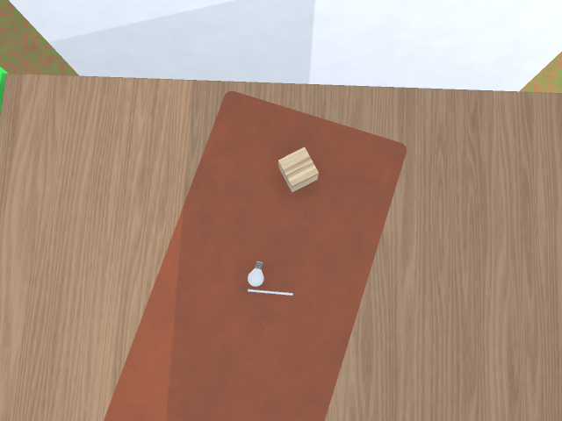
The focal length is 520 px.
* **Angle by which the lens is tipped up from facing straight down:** 10 deg
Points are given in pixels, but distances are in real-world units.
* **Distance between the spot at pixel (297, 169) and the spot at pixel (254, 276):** 19 cm
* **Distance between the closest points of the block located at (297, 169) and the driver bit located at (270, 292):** 17 cm
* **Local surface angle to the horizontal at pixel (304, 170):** 0 deg
